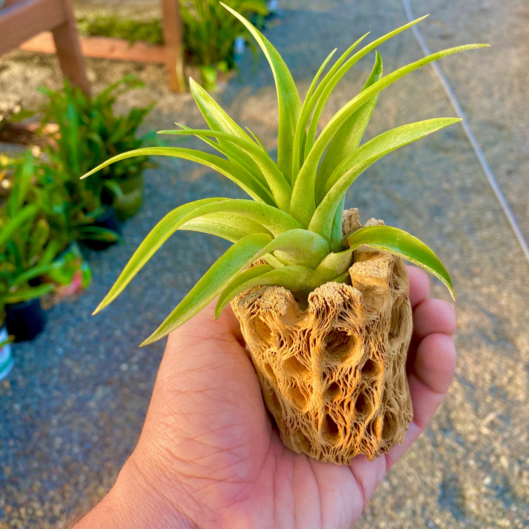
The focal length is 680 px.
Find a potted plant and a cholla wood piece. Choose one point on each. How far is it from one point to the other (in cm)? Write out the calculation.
Potted plant: pixel (307, 261), depth: about 27.5 cm
Cholla wood piece: pixel (335, 358), depth: about 28.0 cm
Gap in the image plane: about 4.2 cm
Depth gap = 28.0 - 27.5 = 0.5 cm
Straight-line distance = sqrt(gap in the image plane^2 + depth gap^2) = sqrt(4.2^2 + 0.5^2) = 4.2 cm
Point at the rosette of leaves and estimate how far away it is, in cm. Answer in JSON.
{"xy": [289, 186], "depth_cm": 27.3}
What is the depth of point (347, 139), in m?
0.283
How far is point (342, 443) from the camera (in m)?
0.299
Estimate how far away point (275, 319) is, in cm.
26.8
